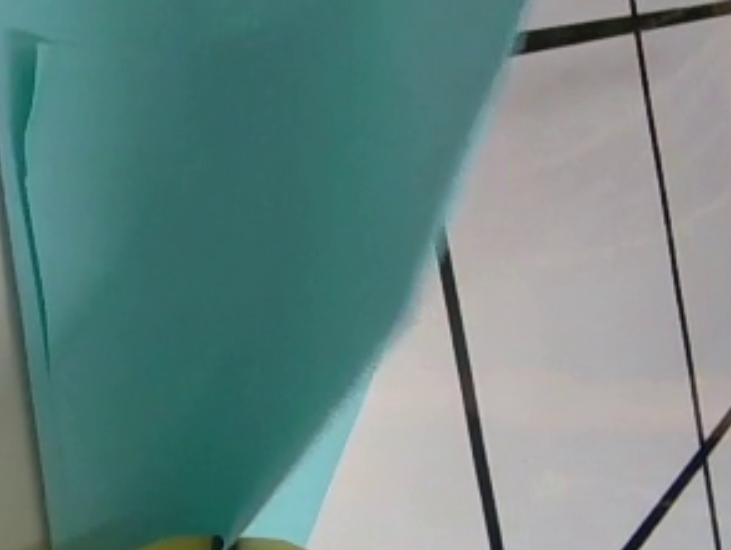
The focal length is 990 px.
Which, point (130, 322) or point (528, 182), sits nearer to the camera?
point (130, 322)

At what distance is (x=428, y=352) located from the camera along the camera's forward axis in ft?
0.482

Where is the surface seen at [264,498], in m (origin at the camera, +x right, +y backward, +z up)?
(-0.011, -0.111, -0.025)

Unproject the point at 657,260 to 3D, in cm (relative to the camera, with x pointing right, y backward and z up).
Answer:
(6.3, -22.9, 0.4)

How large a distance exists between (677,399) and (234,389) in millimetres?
151

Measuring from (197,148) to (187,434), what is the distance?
31 millimetres

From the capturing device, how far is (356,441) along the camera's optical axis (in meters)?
0.131

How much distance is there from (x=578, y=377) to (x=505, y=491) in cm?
3.4

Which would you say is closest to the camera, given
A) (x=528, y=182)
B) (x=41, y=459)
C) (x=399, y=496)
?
(x=41, y=459)

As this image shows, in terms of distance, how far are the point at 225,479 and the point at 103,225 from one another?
0.031m

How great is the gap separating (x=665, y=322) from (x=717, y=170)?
0.061m

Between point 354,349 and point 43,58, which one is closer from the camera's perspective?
point 43,58

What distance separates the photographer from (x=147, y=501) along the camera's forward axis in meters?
0.100

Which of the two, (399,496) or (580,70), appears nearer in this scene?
(399,496)

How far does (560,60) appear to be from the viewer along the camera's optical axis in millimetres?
193

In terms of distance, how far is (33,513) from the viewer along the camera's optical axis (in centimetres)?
8.8

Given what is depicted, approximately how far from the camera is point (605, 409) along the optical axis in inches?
7.82

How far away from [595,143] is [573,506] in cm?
7.1

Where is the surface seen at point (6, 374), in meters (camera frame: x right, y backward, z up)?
(-0.033, -0.086, -0.009)

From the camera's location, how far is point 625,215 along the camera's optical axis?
0.214m

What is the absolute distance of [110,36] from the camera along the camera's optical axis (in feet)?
0.325

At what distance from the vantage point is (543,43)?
7.36 inches

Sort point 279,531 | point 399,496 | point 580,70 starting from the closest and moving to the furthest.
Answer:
point 279,531, point 399,496, point 580,70
